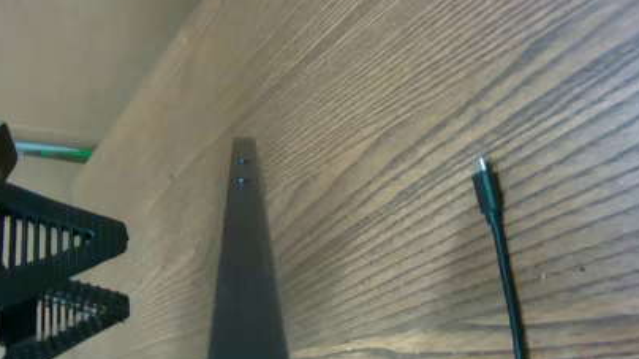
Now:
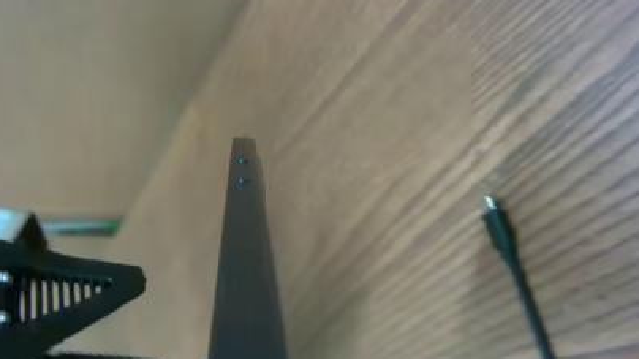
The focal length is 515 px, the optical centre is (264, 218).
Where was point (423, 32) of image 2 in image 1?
out of view
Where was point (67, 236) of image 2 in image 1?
[36, 156]
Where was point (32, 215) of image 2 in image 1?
[3, 128]
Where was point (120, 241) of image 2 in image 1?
[92, 168]
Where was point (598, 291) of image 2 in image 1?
[578, 263]
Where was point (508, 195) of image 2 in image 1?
[502, 157]
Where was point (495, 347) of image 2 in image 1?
[465, 308]
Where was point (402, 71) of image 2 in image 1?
[410, 18]
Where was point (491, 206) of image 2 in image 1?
[482, 168]
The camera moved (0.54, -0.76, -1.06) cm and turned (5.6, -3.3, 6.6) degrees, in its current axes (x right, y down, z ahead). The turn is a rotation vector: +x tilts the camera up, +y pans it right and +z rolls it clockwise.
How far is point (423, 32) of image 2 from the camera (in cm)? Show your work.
Match in image 1: out of view, so can't triangulate
Depth by eye ~ 30.5 cm
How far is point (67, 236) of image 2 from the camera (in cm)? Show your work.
Match in image 1: (36, 156)
Lens distortion: small
With the camera's turn undone = (36, 156) rotated by (-5.6, 3.3, -6.6) degrees = (69, 232)
Shift in y = 232 - 236 = -4 px, too small to triangulate
Depth by eye ~ 99.9 cm
